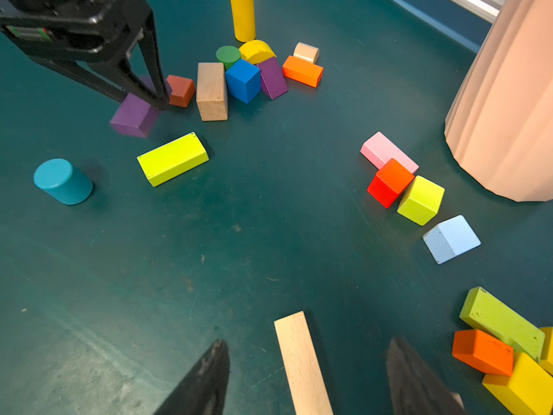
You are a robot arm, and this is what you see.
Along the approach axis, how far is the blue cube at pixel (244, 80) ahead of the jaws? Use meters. Roughly 0.271m.
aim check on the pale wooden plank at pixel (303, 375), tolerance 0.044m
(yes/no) no
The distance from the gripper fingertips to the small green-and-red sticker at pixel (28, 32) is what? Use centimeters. 25.0cm from the fingertips.
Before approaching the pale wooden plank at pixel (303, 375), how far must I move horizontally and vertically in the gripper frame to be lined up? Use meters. It's 0.001m to the left and 0.101m down.
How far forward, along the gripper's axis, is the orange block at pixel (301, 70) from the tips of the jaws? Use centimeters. It's 32.3cm.
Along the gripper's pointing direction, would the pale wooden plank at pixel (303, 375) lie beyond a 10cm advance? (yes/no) no
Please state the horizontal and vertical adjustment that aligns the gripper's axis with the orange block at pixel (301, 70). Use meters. Move 0.005m to the left and 0.089m up.
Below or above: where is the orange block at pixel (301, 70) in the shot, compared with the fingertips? The orange block at pixel (301, 70) appears above the fingertips in the shot.
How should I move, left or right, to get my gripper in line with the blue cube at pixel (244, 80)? Pretty sure it's left.
